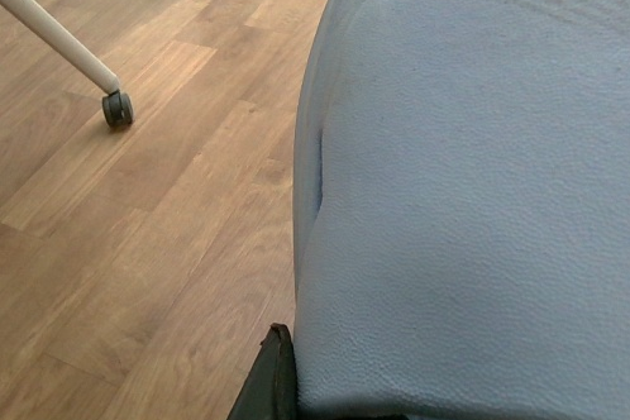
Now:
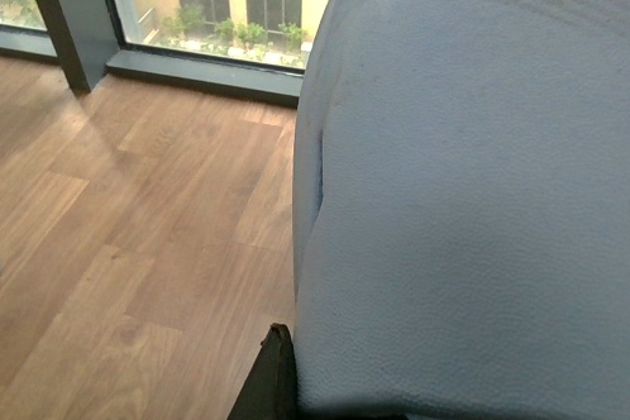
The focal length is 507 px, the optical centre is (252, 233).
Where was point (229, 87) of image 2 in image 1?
hidden
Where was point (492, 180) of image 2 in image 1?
moved
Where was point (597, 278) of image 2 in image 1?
moved
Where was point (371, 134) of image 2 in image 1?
moved
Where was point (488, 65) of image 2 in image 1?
moved
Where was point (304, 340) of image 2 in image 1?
on the gripper
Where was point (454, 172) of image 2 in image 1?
moved
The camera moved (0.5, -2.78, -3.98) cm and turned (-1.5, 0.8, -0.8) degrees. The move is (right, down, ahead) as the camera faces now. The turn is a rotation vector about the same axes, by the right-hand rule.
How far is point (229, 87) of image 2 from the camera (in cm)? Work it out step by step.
In image 1: hidden, so can't triangulate
Estimated depth ≈ 110.3 cm
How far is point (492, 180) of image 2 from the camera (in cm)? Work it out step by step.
In image 1: it moved, so can't triangulate
Estimated depth ≈ 7.9 cm
